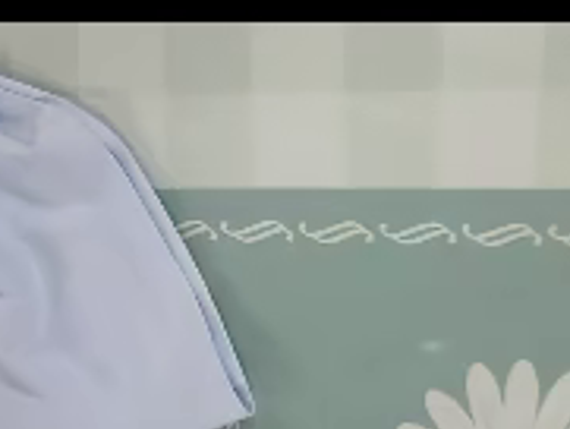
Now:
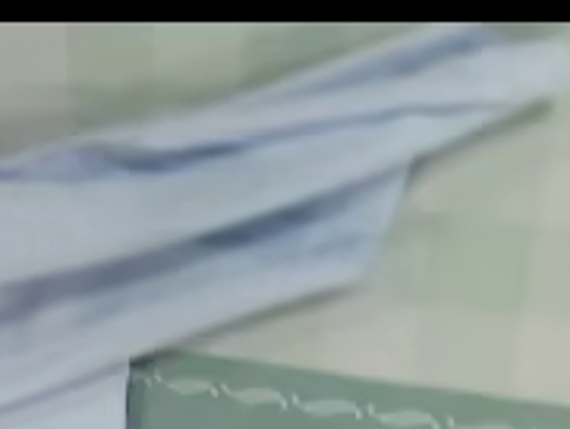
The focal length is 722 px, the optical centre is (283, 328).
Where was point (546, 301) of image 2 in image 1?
[465, 72]
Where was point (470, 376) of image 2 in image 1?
[401, 166]
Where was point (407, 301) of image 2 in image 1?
[335, 90]
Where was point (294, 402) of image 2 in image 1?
[225, 224]
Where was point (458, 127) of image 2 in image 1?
out of view
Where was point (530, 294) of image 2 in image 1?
[450, 67]
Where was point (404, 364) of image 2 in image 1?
[335, 161]
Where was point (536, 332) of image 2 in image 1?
[459, 107]
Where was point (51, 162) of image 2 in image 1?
out of view
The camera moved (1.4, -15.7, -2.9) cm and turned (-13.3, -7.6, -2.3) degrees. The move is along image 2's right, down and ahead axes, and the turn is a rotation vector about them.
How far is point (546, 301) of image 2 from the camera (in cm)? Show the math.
Same point in image 1: (465, 72)
Lens distortion: small
With the camera's turn undone = (465, 72) rotated by (13.3, 7.6, 2.3) degrees = (617, -145)
Shift in y = -145 - 301 = -446 px
Pixels from centre = -145 - 328 = -473 px
Depth = (focal length * move down - pixels from centre * move ahead) / shift = (722 * (-15.7) - (-473) * (-2.9)) / (-446) = (-11335.4 - 1371.7) / (-446) = -12707.1 / (-446) = 28.5 cm
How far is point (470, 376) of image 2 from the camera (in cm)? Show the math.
Same point in image 1: (401, 166)
Lens distortion: small
With the camera's turn undone = (401, 166) rotated by (13.3, 7.6, 2.3) degrees = (528, -25)
Shift in y = -25 - 376 = -401 px
Pixels from centre = -25 - 328 = -353 px
Depth = (focal length * move down - pixels from centre * move ahead) / shift = (722 * (-15.7) - (-353) * (-2.9)) / (-401) = (-11335.4 - 1023.7) / (-401) = -12359.1 / (-401) = 30.8 cm
